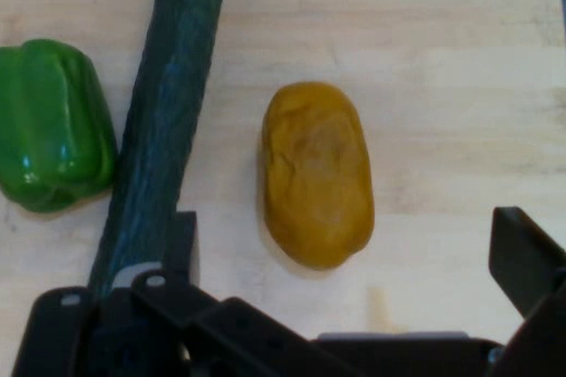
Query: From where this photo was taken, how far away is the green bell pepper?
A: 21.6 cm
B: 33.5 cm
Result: B
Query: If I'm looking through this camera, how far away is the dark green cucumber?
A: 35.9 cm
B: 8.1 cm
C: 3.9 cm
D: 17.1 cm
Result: A
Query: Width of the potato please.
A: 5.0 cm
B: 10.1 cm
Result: A
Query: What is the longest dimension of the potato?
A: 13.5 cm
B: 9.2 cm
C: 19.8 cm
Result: B
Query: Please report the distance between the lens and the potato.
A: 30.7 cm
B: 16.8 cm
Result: A
